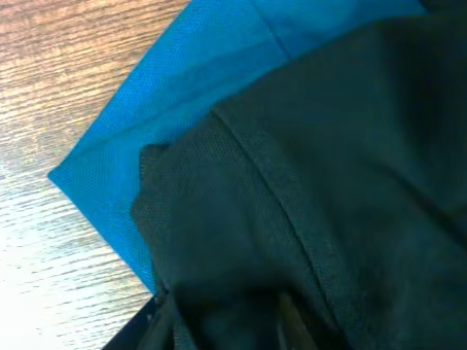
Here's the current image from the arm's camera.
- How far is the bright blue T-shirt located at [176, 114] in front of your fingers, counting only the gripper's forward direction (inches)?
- 2 inches
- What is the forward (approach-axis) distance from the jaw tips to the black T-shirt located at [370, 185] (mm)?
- 33 millimetres
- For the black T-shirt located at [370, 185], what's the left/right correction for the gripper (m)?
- 0.05 metres right
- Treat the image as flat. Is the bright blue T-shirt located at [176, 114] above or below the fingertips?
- above
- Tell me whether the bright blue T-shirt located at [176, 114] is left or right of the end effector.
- left
